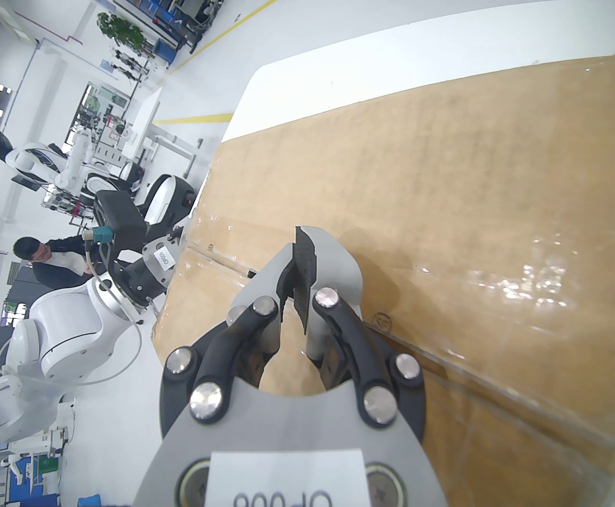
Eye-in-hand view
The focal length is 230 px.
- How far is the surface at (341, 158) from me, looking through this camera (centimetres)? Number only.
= 12.7
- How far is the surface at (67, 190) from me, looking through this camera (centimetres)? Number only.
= 143.1
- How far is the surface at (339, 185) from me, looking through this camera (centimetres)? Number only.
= 12.4
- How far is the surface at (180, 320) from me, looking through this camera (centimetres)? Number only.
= 21.5
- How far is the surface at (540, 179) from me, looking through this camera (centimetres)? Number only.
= 6.6
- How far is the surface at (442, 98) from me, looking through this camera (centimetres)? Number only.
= 9.5
